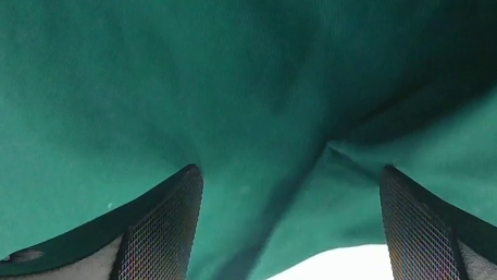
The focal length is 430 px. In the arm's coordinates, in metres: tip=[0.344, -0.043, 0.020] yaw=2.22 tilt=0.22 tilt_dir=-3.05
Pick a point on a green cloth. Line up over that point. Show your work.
Green cloth: pixel (292, 24)
Where the gripper would land: (287, 160)
Offset right in the picture ≈ 0.002 m
Offset up in the picture ≈ 0.055 m
Picture right, in the arm's axes = (cos(yaw), sin(yaw)) = (cos(2.22), sin(2.22)) = (-0.605, 0.797)
Picture up, in the arm's axes = (-sin(yaw), cos(yaw)) = (-0.797, -0.605)
Move = offset right · picture right + offset up · picture up = 0.002 · (-0.605, 0.797) + 0.055 · (-0.797, -0.605) = (-0.045, -0.032) m
Target = tip + move = (0.344, -0.043) + (-0.045, -0.032) = (0.299, -0.075) m
Length of the move = √((-0.045)² + (-0.032)²) = 0.055 m
Lined up to begin with (within 0.02 m)? 0.055 ≥ 0.02, so no
